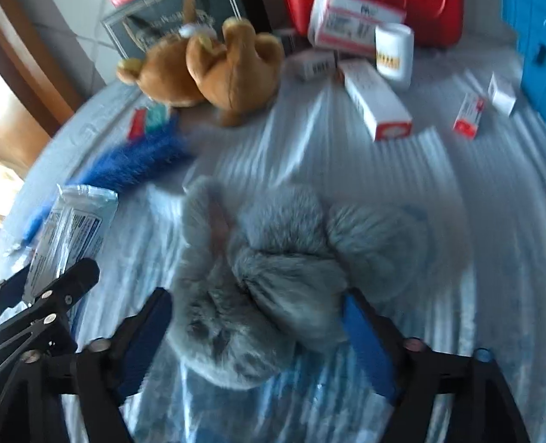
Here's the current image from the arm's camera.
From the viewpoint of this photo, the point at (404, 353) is 69mm away.
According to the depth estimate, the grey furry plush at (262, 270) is 124mm from the camera.
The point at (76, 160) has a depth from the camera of 357mm.
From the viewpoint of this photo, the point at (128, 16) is 299mm away.
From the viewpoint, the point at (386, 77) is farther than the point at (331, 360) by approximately 109mm.
